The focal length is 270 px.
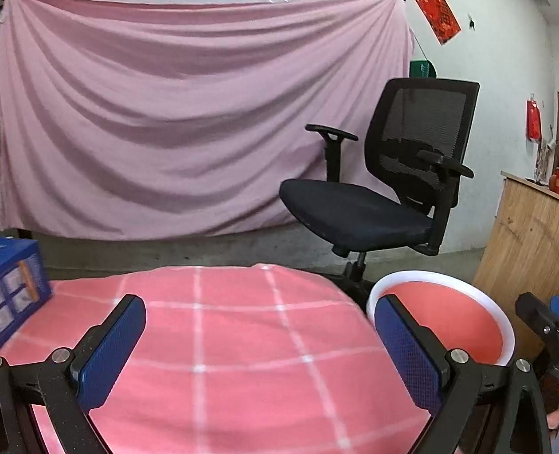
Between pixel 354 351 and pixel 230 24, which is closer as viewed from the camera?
pixel 354 351

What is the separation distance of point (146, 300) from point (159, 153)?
774mm

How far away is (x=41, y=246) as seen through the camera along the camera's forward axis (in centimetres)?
93.0

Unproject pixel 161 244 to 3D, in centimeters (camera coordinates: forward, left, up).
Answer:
(113.6, 52.4, -8.0)

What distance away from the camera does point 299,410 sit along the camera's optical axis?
0.19 m

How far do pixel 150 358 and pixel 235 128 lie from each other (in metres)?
0.92

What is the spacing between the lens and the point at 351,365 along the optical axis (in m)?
0.24

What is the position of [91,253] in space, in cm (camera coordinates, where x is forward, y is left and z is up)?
(103.0, 86.0, -12.9)

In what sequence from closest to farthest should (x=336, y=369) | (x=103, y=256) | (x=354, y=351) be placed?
(x=336, y=369)
(x=354, y=351)
(x=103, y=256)

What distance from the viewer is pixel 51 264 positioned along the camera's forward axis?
97.4cm

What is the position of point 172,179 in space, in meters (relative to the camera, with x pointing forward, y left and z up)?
(0.963, 0.402, 0.179)

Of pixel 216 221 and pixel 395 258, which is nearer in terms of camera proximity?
pixel 216 221

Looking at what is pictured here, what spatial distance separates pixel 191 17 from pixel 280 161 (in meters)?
0.70

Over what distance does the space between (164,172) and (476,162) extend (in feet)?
6.52

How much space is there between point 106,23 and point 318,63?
0.87m

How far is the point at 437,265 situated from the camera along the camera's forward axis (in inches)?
61.89

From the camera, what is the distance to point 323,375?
22.8 cm

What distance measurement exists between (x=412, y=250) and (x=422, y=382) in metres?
1.75

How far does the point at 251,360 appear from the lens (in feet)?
0.80

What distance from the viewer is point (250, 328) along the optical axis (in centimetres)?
29.1

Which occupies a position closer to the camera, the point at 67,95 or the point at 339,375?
the point at 339,375

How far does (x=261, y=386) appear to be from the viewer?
21.2cm

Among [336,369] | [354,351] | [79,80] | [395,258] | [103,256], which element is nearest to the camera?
[336,369]
